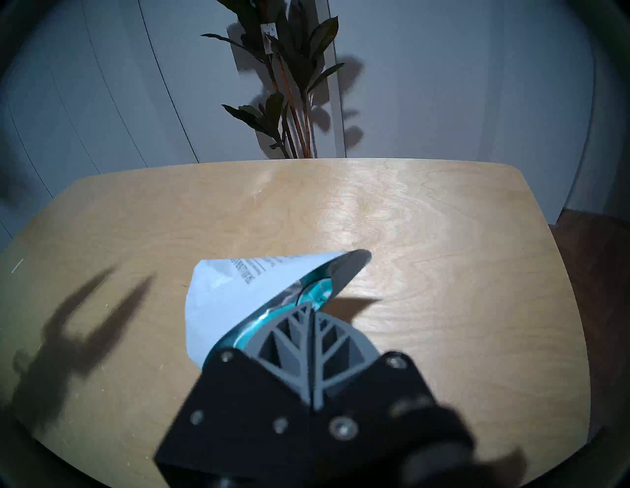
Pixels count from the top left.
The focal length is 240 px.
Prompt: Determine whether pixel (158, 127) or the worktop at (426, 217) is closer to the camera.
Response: the worktop at (426, 217)

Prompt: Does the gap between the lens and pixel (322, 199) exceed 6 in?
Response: yes

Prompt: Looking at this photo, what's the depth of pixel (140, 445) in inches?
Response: approx. 5 in

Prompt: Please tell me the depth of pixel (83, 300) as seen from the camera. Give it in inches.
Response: approx. 9 in

